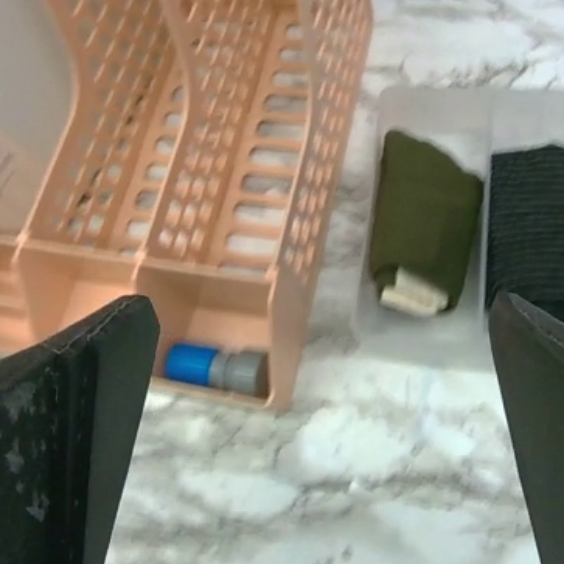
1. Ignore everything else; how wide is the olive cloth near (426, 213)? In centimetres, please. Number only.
6.4
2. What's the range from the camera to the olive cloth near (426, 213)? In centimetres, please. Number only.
37.1
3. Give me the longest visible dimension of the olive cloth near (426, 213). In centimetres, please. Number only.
10.8
